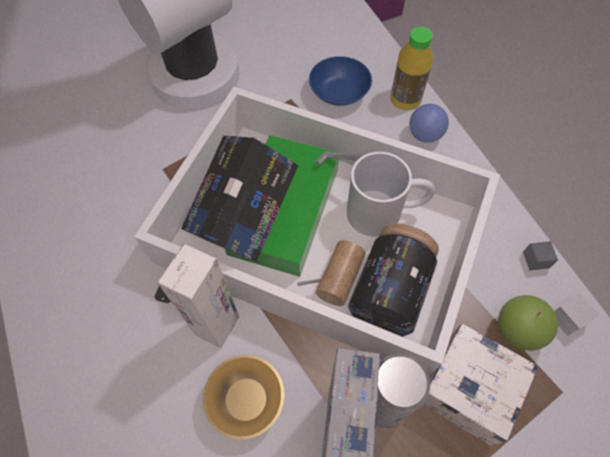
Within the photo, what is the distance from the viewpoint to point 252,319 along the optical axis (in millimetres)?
627

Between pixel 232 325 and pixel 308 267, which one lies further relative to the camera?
pixel 308 267

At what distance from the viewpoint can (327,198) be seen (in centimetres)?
70.3

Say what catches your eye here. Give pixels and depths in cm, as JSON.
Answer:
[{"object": "bowl", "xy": [243, 396], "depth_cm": 58.0}, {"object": "mug", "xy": [381, 184], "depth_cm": 68.8}, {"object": "box", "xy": [351, 416], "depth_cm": 39.0}]

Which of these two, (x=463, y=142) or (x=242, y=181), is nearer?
(x=242, y=181)

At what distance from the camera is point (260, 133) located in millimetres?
760

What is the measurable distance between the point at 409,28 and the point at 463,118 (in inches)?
18.85

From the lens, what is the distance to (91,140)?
2.500 feet

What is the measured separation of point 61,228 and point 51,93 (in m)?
0.259

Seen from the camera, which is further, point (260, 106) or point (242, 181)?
point (260, 106)

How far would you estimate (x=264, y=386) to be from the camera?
1.915 ft

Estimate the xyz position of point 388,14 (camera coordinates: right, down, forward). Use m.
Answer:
(0.328, -0.841, 1.970)

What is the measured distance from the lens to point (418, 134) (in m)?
0.724

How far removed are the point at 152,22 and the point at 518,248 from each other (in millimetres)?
563

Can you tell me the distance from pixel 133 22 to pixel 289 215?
353 mm

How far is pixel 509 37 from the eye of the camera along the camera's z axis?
1.947m

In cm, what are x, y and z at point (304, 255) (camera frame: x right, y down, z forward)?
(-0.1, 3.5, 63.2)

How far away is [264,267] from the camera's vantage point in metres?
0.656
